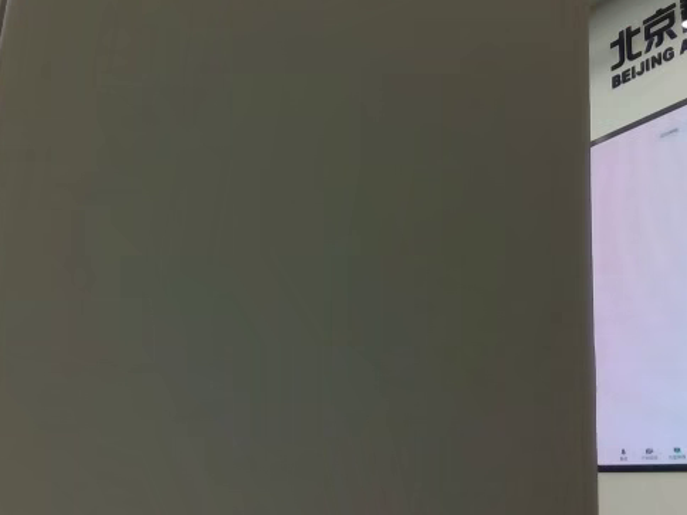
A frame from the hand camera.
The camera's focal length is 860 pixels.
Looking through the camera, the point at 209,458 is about 434 millimeters away.
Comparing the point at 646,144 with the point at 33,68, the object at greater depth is the point at 646,144.
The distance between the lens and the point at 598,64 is 6551 millimeters.
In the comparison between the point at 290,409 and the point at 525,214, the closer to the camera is the point at 290,409.
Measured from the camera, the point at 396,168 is 530 millimeters away.
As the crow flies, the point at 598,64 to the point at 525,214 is 6398 millimeters.
